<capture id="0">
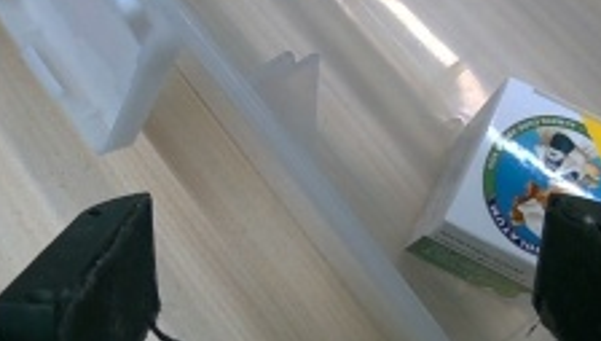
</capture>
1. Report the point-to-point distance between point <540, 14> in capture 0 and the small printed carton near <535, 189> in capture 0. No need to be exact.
It comes to 118 mm.
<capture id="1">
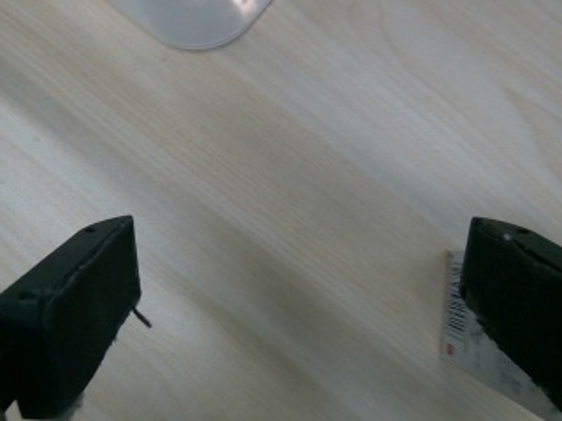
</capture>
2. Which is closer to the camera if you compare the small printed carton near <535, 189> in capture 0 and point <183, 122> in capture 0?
The small printed carton near <535, 189> in capture 0 is closer to the camera.
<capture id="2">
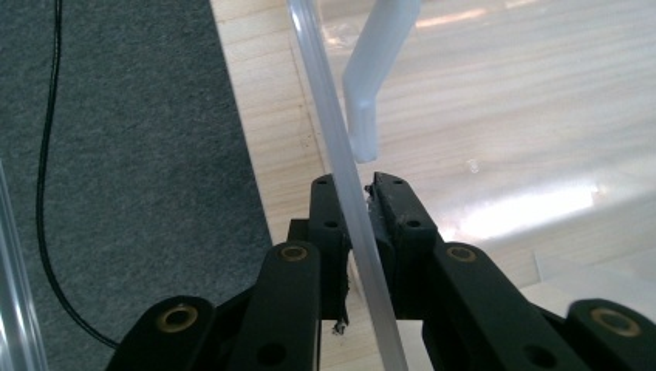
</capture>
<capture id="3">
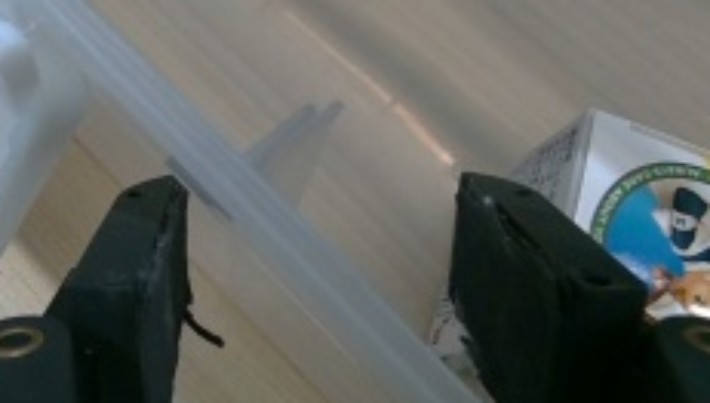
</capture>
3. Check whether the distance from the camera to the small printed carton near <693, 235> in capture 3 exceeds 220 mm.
no
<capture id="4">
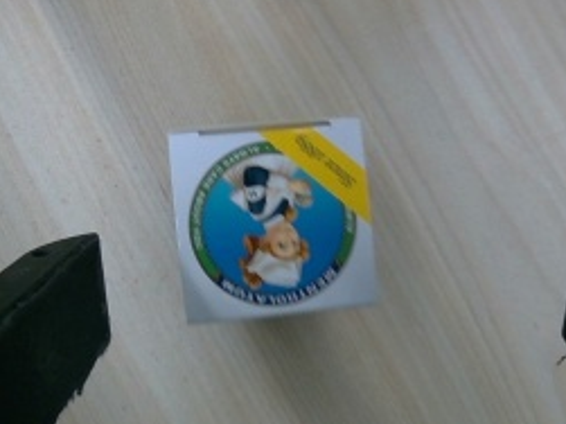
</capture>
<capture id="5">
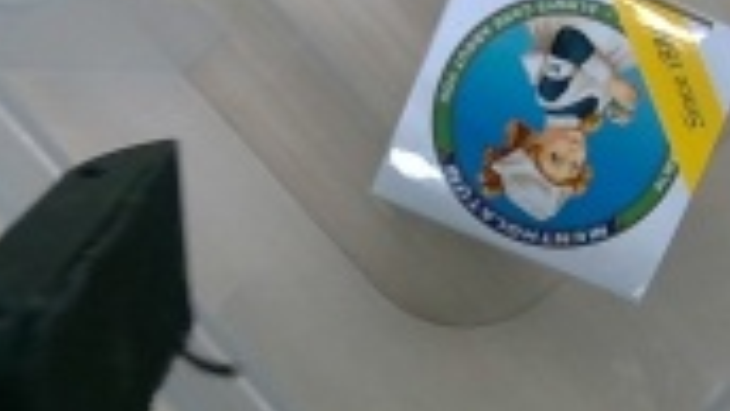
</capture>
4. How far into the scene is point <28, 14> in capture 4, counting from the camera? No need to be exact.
Estimated at 179 mm.
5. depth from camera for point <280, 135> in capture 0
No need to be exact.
That's 224 mm.
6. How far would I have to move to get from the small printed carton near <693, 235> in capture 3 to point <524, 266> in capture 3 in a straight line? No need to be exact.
Roughly 52 mm.
